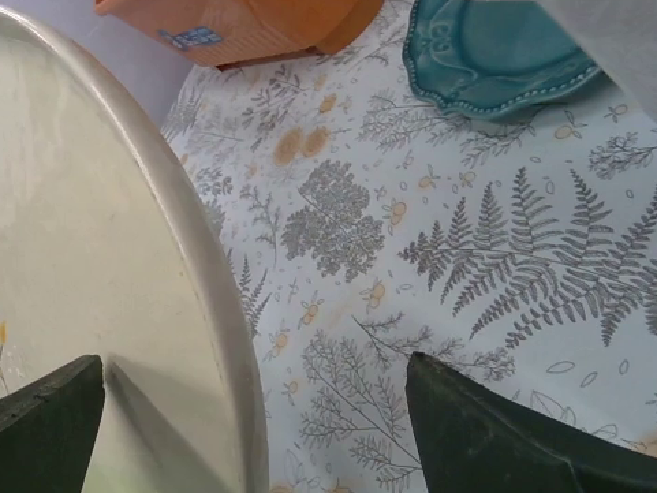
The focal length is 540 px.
How much more forward travel do the fingers need to be level with the plate @ (63,243) (inches)? around 1.1 inches
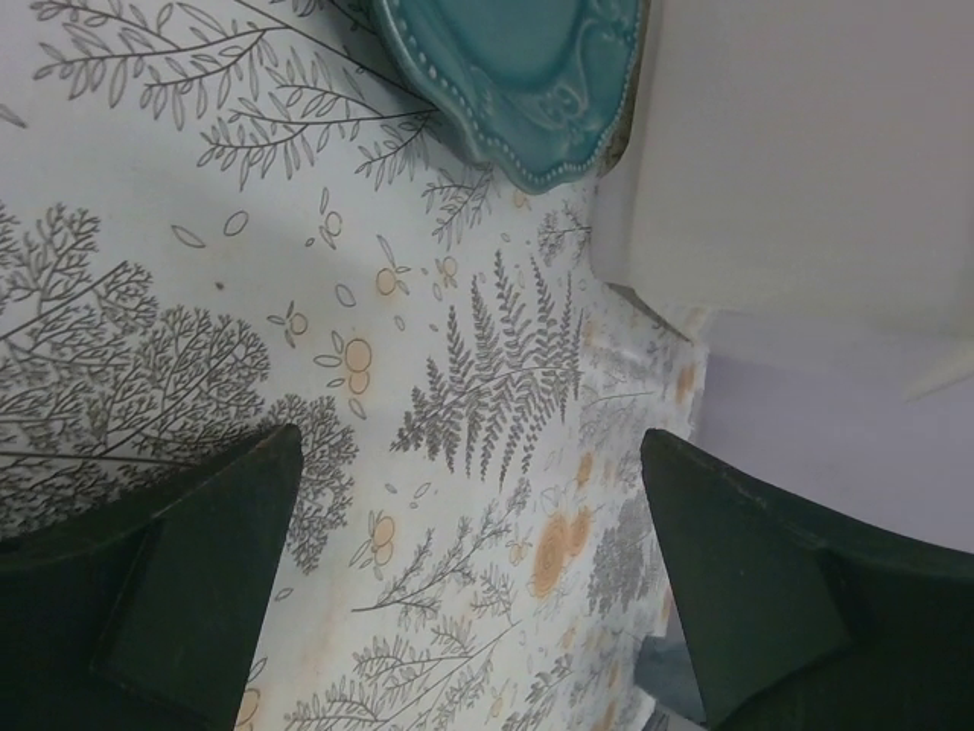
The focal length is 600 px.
How much more forward travel do the fingers need to be level with the teal scalloped plate @ (528,75) (inches)? around 5.5 inches
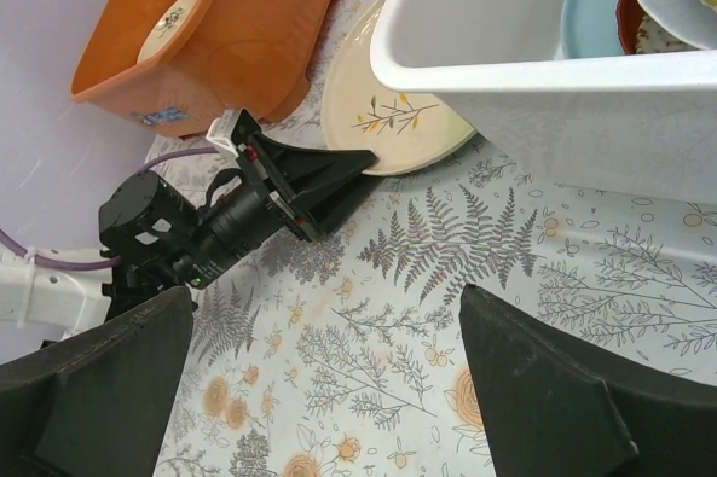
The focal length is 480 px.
How much more forward travel do the fingers need to be level with the plate @ (411,131) (inches)? around 9.6 inches
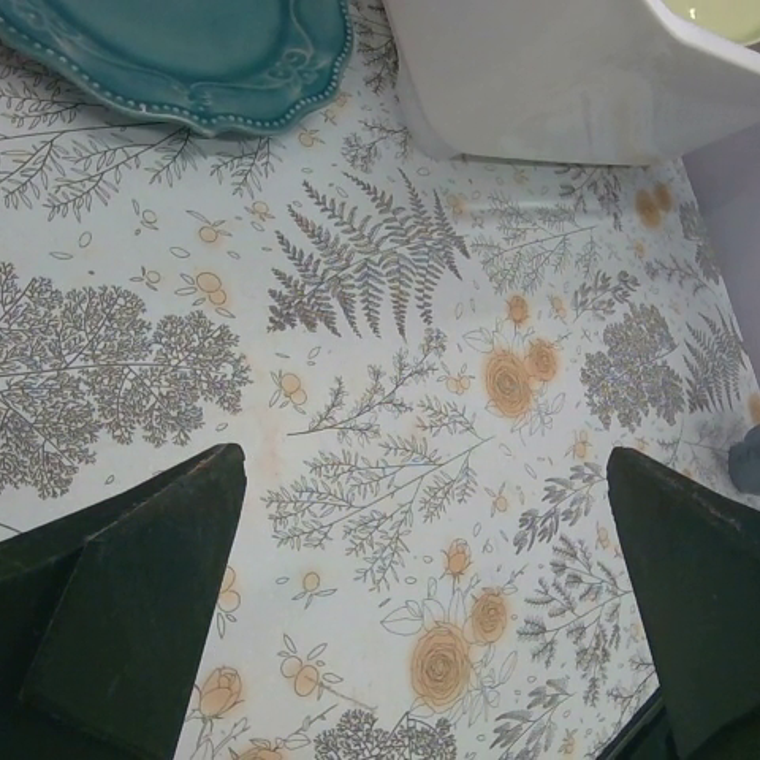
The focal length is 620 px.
How much more forward travel do the fingers need to be level with the teal scalloped plate @ (216,67) (inches)? around 9.1 inches
